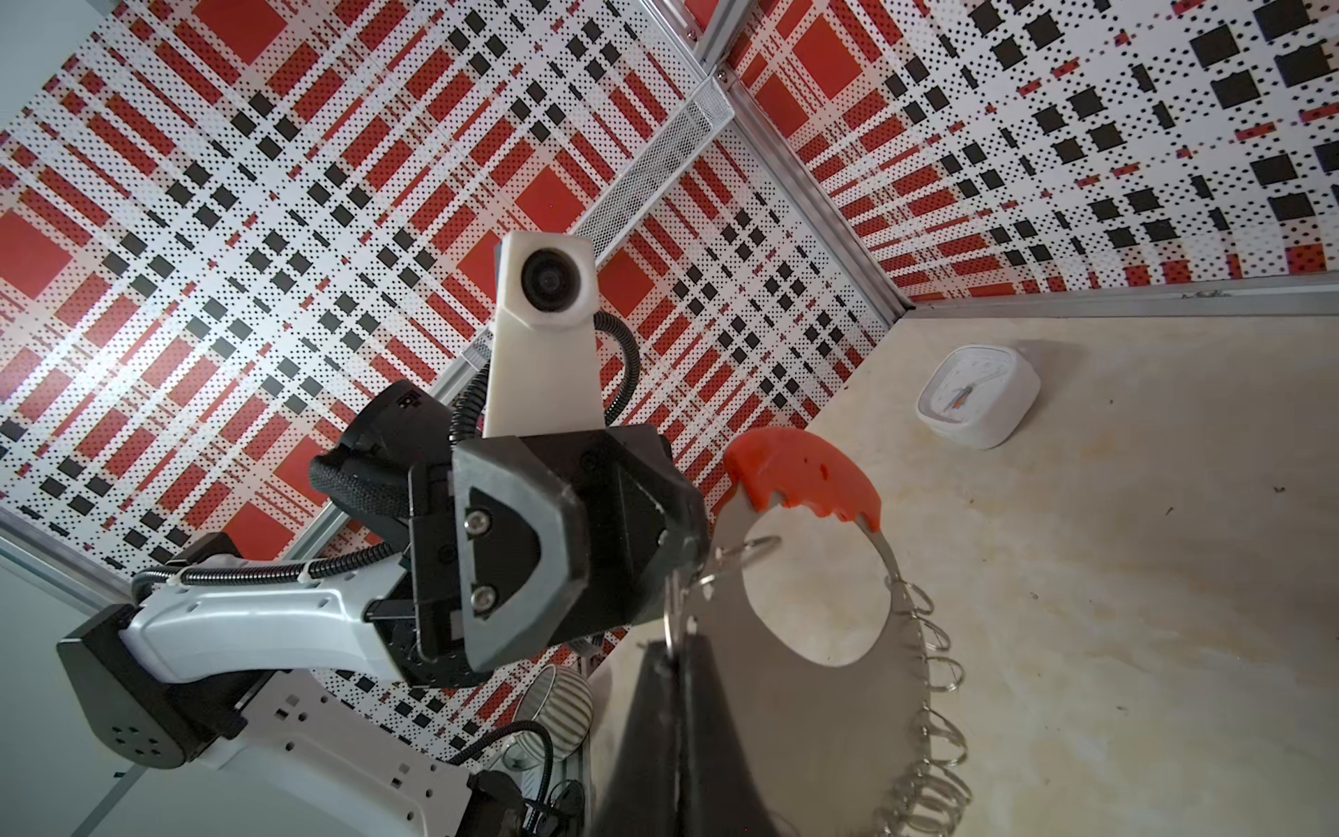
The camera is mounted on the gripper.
**Question:** How wide is the white clock, for grasping purposes, in centimeters?
**Answer:** About 9.2 centimetres.

